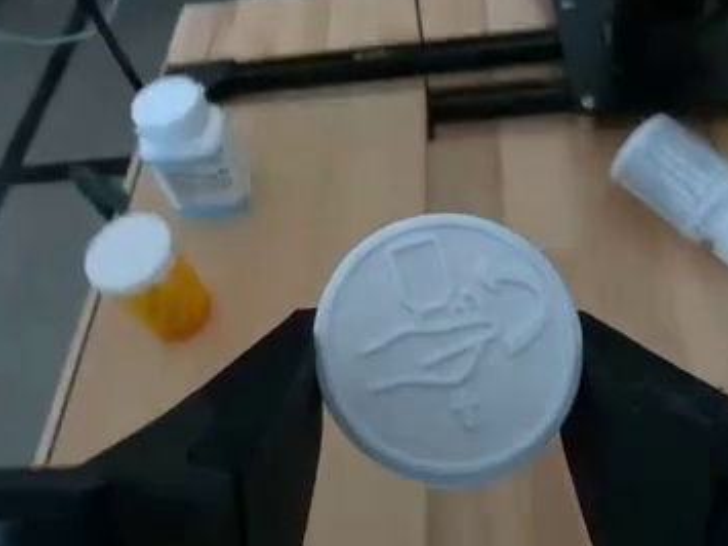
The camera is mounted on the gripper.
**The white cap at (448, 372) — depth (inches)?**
Roughly 3.5in.

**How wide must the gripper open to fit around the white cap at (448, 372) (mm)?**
Roughly 36mm.

